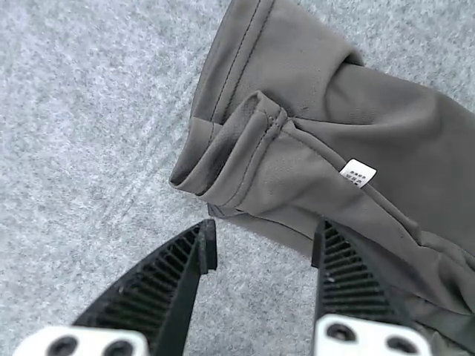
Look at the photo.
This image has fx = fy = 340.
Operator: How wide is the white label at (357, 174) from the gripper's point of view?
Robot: Looks like 1.1 cm.
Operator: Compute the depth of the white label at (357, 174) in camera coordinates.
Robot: I'd say 17.7 cm.
